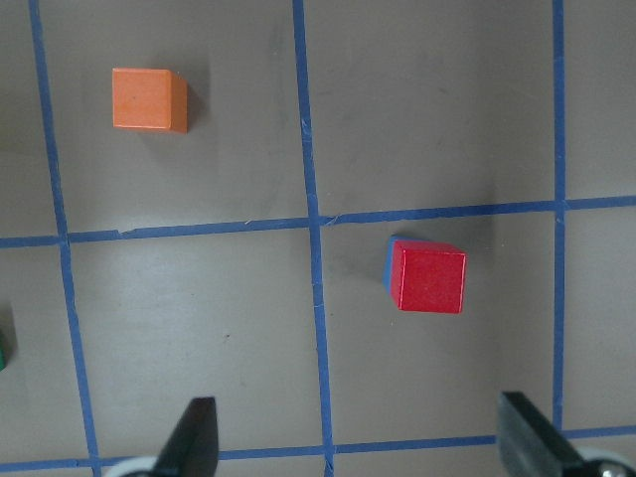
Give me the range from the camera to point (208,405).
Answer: From the viewpoint of this photo, point (208,405) is 13.9 cm away.
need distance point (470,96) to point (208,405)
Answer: From point (470,96) to point (208,405) it is 38.4 cm.
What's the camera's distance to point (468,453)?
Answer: The z-distance from the camera to point (468,453) is 47.8 cm.
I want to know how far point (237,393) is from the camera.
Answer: Measured from the camera, point (237,393) is 47.1 cm away.
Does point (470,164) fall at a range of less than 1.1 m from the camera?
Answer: Yes.
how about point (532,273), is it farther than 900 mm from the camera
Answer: No.
